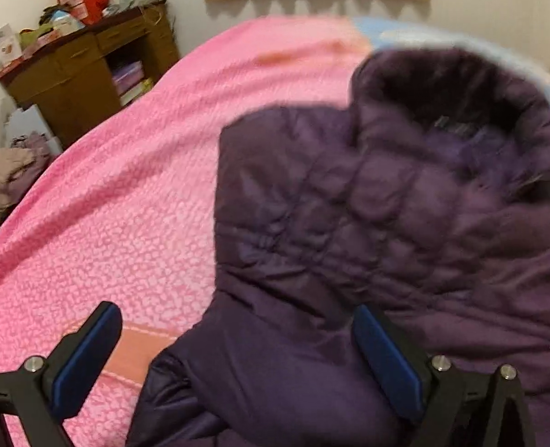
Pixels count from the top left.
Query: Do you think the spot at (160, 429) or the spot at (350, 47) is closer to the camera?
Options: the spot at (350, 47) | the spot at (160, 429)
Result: the spot at (160, 429)
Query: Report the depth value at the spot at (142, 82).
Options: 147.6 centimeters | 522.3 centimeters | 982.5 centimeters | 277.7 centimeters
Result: 147.6 centimeters
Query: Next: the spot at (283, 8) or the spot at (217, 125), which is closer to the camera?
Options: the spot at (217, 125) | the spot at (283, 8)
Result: the spot at (217, 125)
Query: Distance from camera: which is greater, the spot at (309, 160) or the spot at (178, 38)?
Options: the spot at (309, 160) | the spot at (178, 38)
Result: the spot at (178, 38)
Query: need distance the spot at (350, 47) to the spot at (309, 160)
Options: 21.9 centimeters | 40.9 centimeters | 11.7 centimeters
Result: 40.9 centimeters
